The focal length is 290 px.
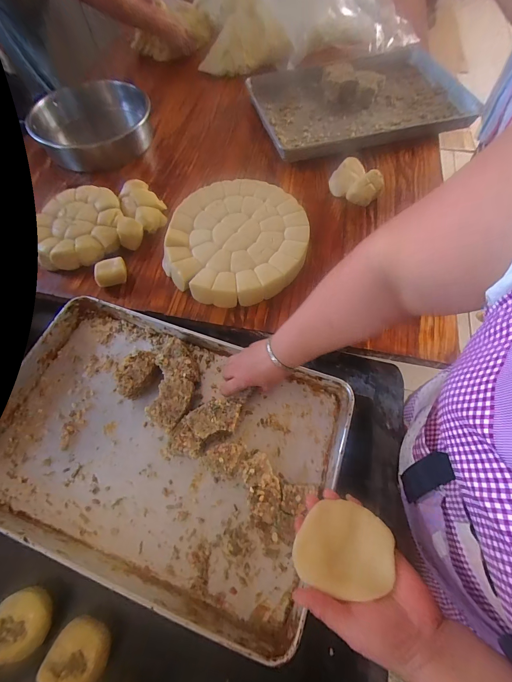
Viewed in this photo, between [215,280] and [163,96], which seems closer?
[215,280]

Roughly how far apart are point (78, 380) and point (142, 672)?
51.4 cm

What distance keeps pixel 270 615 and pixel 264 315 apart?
481mm

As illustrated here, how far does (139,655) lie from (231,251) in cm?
75.9

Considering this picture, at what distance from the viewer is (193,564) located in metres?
0.453

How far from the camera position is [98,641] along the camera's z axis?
1.311 ft

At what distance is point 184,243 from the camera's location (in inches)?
25.53

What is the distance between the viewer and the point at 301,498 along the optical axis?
0.448m

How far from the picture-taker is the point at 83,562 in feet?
1.430

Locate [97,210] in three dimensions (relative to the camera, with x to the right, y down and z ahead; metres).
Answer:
(-0.375, -0.309, 0.693)

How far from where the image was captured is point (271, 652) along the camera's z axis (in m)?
0.389

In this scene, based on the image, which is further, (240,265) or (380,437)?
(240,265)

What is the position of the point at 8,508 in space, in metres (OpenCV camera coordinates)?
(-0.414, 0.280, 0.489)

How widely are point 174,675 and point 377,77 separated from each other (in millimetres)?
1522

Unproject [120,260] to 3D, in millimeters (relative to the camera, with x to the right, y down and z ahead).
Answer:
(-288, -170, 621)

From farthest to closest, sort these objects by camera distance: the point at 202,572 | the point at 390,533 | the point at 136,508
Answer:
the point at 136,508 > the point at 202,572 > the point at 390,533

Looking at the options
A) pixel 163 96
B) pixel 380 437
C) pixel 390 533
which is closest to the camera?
pixel 390 533

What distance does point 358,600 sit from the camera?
290mm

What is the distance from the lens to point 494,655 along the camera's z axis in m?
0.243

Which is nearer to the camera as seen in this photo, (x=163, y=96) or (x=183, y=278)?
(x=183, y=278)

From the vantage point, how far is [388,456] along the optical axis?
531 mm

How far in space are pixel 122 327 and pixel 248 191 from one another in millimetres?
425

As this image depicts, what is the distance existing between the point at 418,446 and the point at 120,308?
575mm
